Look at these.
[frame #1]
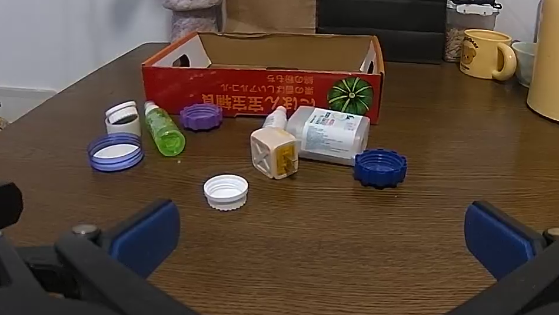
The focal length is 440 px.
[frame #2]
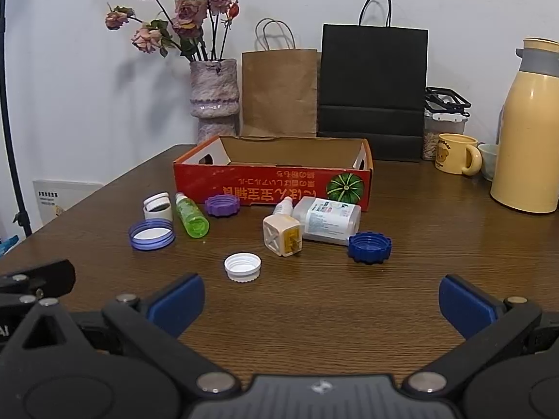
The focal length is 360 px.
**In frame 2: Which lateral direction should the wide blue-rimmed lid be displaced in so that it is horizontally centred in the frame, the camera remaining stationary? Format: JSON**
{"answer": "right"}

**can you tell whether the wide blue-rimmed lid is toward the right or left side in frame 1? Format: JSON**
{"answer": "left"}

